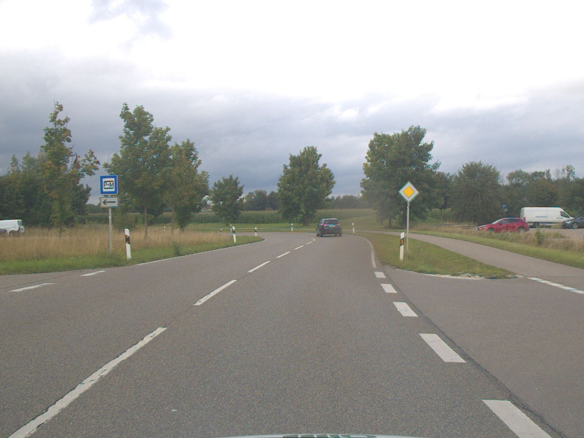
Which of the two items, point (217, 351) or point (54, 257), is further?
point (54, 257)

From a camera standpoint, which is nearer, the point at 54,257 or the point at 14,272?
the point at 14,272

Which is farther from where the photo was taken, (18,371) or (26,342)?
(26,342)

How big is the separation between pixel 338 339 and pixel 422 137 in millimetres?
62284

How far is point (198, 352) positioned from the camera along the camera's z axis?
650 centimetres

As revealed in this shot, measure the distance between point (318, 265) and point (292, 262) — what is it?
133cm

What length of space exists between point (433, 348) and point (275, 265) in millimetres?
11030

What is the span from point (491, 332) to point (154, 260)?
13.3 m

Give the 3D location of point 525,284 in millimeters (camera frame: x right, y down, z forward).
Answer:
(5462, 1464, 13742)

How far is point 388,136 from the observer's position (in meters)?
68.9

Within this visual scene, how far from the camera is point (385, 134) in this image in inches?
2731

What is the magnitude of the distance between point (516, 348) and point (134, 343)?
14.8 ft

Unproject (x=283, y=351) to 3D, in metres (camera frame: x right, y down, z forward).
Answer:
(-0.10, 1.44, 6.74)

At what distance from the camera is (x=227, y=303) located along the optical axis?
10.2 metres

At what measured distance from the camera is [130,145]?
109 ft

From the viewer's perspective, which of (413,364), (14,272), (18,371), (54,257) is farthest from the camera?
(54,257)

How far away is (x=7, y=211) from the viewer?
71.4 m

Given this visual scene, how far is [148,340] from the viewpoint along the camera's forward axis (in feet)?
23.0

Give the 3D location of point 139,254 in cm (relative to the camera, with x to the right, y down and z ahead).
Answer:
(-595, 132, 2316)

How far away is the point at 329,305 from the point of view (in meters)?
10.1

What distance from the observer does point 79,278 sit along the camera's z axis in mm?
13563

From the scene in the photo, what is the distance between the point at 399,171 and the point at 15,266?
5206cm

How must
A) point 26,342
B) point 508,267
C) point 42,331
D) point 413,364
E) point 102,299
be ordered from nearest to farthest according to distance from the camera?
point 413,364
point 26,342
point 42,331
point 102,299
point 508,267
